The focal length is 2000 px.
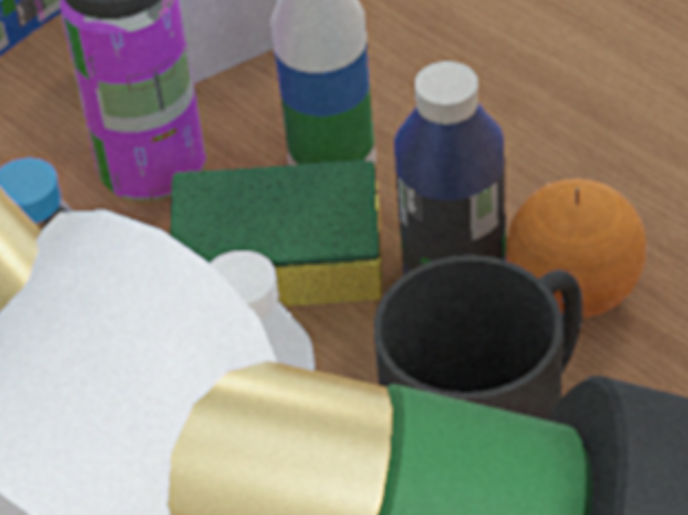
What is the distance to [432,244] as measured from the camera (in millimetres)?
1016

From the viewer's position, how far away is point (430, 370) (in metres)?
0.963

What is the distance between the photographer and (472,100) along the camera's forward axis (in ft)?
3.171

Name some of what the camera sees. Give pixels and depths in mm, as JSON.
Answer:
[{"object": "sponge", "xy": [288, 226], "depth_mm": 1043}, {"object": "bottle", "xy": [321, 58], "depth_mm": 1039}, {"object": "jar", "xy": [131, 65], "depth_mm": 1036}]

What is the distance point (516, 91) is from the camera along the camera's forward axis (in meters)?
1.156

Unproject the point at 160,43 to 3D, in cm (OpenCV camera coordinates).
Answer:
(-9.4, -11.1, 103.5)

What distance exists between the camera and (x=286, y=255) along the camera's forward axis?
1029mm

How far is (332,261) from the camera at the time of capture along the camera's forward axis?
3.375 feet

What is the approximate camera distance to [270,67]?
118.5 cm

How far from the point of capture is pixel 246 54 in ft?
3.893
